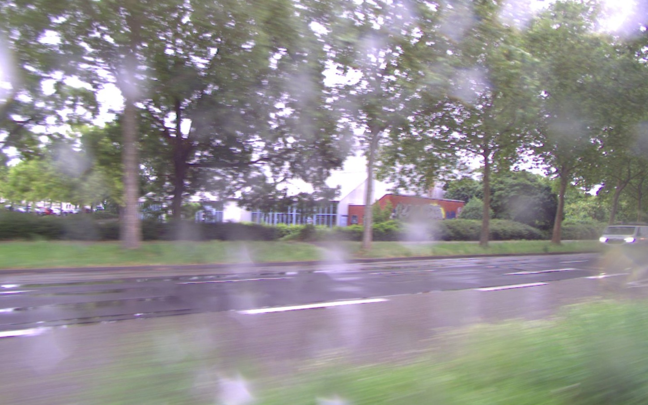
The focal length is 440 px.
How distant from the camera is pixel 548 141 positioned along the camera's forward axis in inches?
1251

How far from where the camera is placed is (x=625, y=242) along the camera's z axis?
31.7 meters

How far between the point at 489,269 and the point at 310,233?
53.2 ft

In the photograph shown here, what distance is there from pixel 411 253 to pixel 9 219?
18.5 m

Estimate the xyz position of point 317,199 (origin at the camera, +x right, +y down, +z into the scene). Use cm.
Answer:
(-52, -16, 3127)

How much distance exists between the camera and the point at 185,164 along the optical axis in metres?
26.9

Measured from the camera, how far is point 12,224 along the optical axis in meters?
18.9

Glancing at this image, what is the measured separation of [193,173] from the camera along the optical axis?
32.4 meters

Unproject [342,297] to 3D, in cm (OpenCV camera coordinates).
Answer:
(34, 175, 837)

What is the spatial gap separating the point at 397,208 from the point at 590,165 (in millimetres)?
17303

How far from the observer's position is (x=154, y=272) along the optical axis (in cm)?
1133

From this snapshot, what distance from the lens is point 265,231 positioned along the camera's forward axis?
26748 millimetres

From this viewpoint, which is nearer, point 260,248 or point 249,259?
point 249,259

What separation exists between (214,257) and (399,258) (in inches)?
369

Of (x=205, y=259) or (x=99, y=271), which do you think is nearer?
(x=99, y=271)

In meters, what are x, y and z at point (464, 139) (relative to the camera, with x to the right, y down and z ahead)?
(8.54, -3.65, 28.01)

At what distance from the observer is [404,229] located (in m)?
34.3

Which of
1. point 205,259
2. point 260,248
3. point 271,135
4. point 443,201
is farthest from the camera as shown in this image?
point 443,201

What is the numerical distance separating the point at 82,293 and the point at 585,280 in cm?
1252

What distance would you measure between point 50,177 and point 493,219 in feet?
134

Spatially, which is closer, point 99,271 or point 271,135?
point 99,271

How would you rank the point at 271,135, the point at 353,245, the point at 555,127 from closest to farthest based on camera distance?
the point at 353,245 → the point at 555,127 → the point at 271,135

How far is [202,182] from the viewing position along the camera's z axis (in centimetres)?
2763
